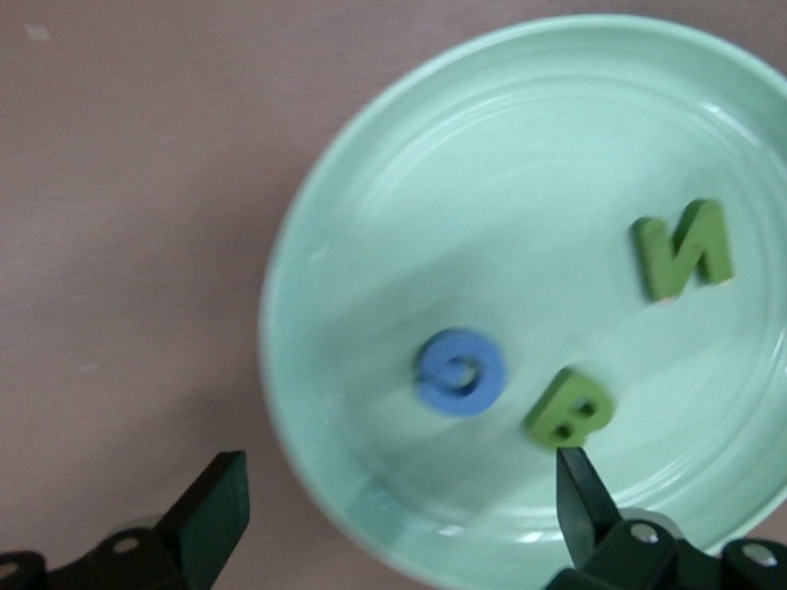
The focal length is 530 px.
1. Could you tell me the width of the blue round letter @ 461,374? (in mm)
approx. 32 mm
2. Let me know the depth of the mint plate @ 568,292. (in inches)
approx. 7.3 in
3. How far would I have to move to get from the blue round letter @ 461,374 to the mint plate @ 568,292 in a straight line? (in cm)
approx. 4.8 cm
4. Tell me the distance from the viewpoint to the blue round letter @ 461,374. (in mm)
approx. 186 mm
